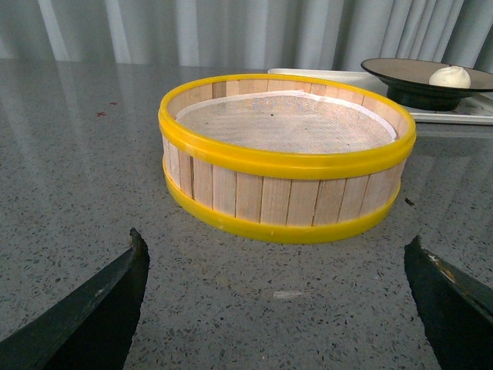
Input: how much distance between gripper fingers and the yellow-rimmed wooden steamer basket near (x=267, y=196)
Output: It's 9.5 cm.
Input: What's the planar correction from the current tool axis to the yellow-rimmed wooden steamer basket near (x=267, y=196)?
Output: The gripper should go 0.5 cm to the right and 3.2 cm down.
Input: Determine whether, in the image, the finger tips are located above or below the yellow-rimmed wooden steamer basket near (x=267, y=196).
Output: In the image, the finger tips are below the yellow-rimmed wooden steamer basket near (x=267, y=196).
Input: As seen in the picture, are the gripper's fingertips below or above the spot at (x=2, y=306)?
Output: The gripper's fingertips appear above the spot at (x=2, y=306) in the picture.
